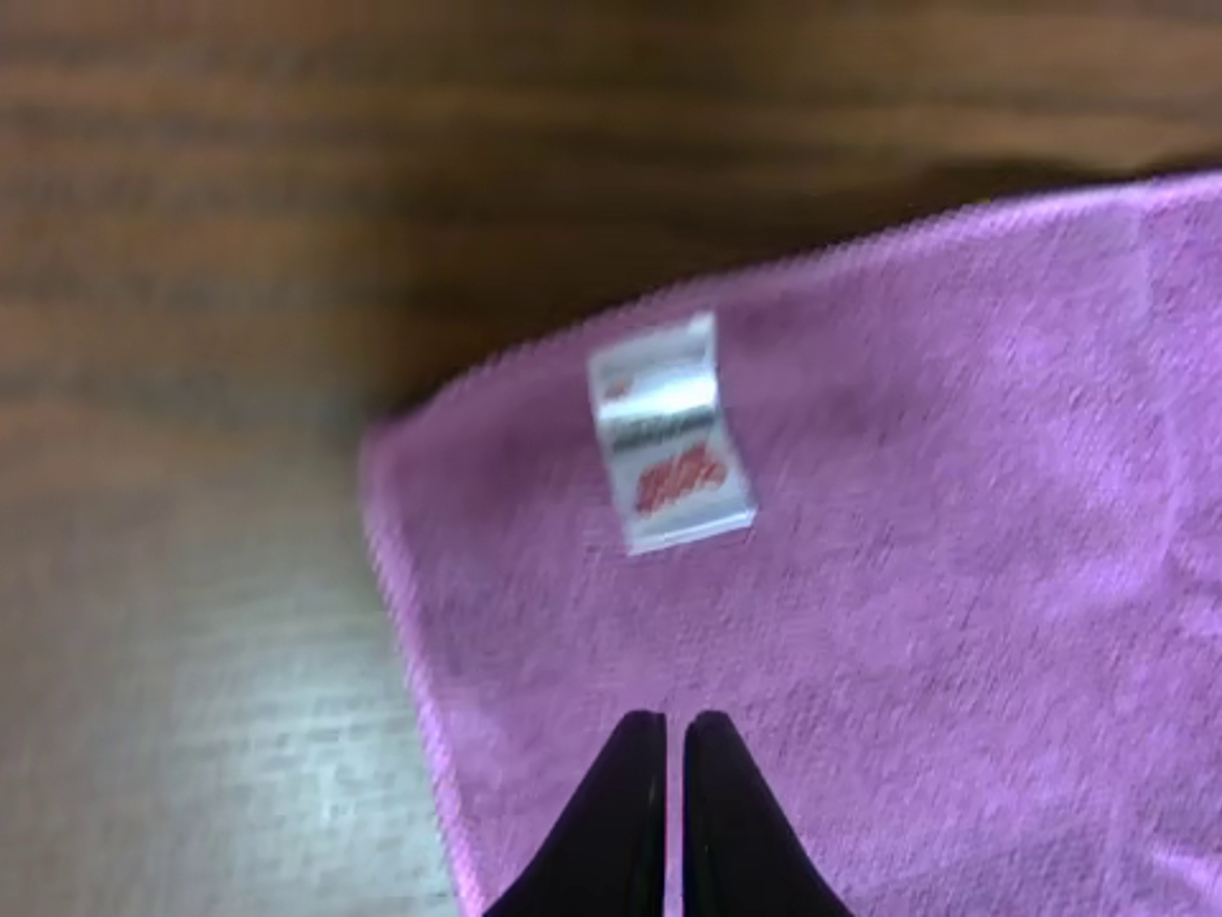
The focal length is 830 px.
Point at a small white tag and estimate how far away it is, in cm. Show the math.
Location: (678, 482)
Edge pixels: (646, 333), (691, 540)
Size in pixels = √((691 − 646)² + (540 − 333)²) = 212 px
True size ≈ 3.6 cm
Distance from the camera = focal length × true size / size in pixels = 830 × 3.6 / 212 = 14.1 cm
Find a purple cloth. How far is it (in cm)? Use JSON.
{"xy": [1067, 635], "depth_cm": 16.1}
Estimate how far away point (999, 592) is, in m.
0.157
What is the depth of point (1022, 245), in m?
0.150
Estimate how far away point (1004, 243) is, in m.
0.149
